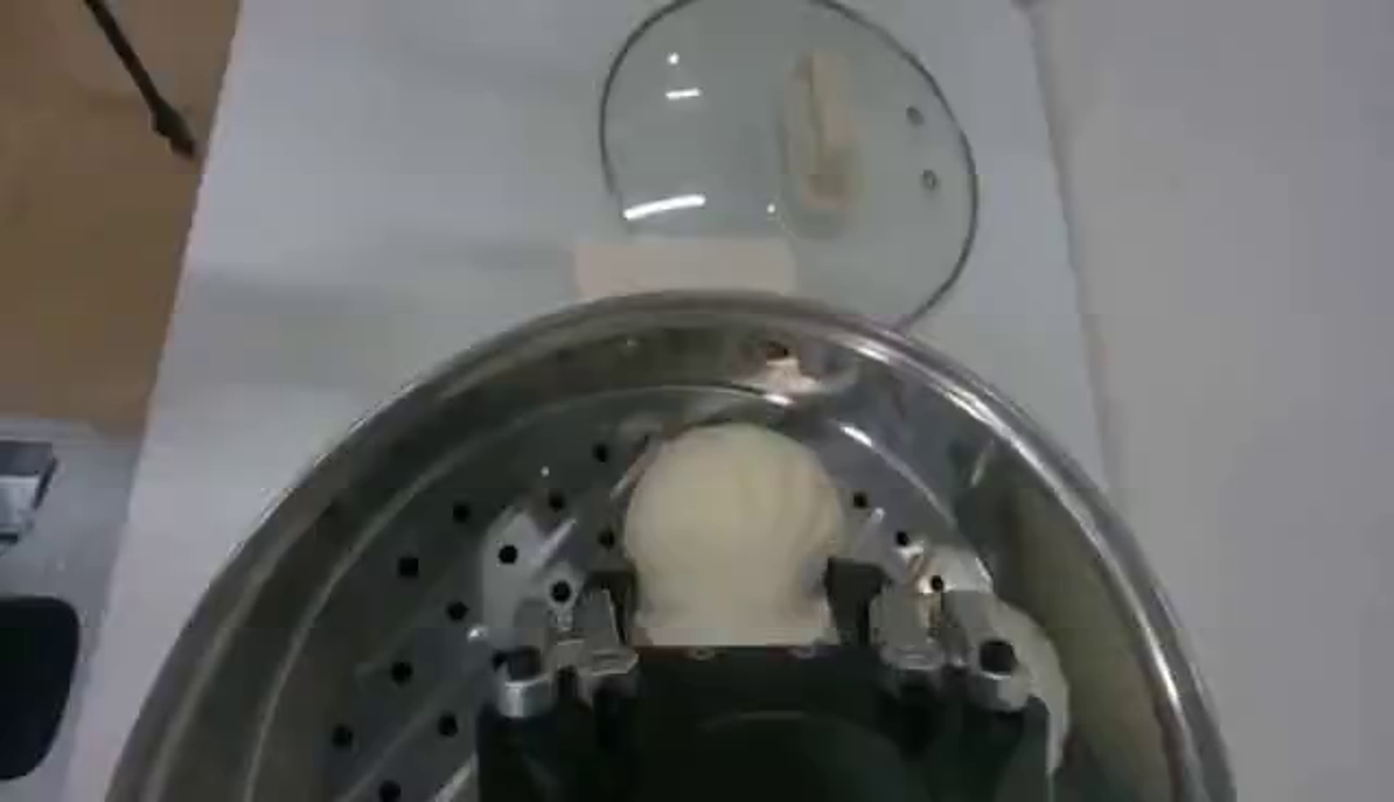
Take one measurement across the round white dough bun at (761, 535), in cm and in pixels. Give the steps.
Real span: about 6.5 cm
Edge pixels: (626, 535), (844, 535)
Span in pixels = 844 - 626 = 218 px
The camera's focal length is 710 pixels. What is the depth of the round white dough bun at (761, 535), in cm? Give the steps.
Depth = focal length * real span / span in pixels = 710 * 6.5 / 218 = 21.2 cm
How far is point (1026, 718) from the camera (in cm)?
12.2
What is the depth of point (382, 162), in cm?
45.3
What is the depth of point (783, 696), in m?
0.124
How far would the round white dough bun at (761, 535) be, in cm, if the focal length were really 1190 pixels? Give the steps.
Depth = focal length * real span / span in pixels = 1190 * 6.5 / 218 = 35.5 cm
